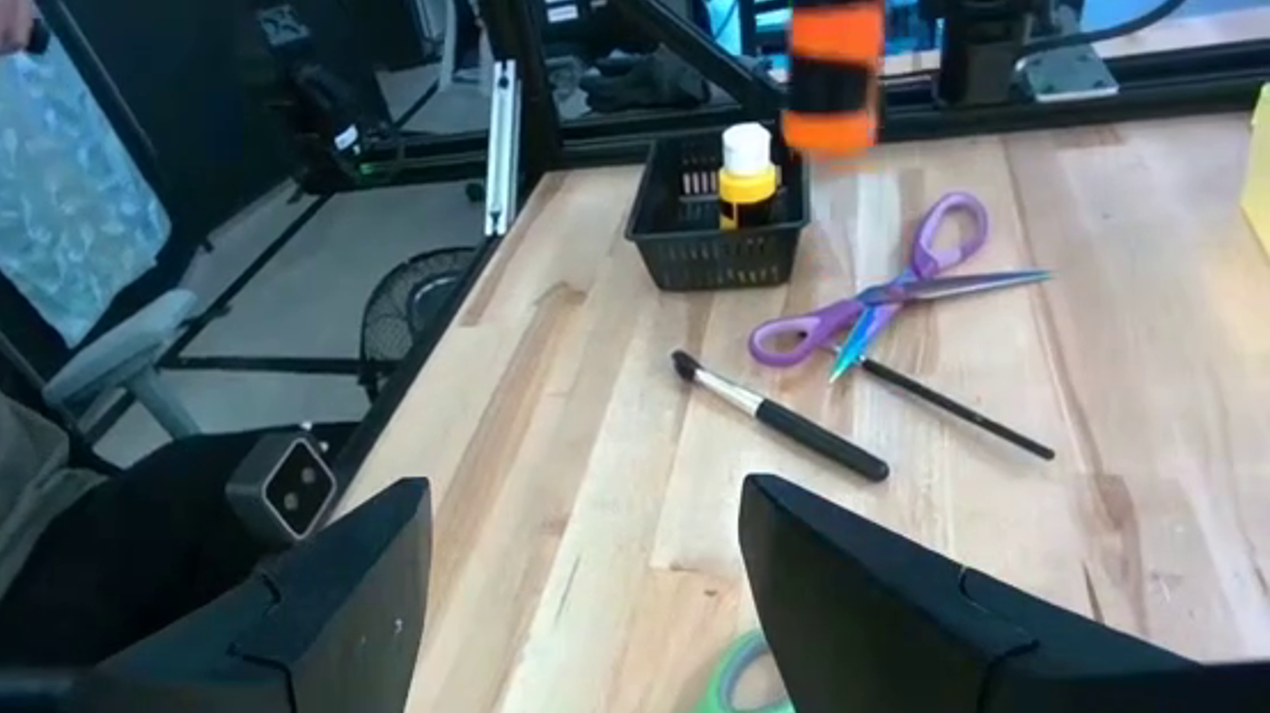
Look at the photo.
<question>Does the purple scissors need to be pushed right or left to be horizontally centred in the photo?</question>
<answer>left</answer>
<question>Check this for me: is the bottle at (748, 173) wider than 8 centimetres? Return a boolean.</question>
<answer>false</answer>
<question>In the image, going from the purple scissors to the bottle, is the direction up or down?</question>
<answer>up</answer>
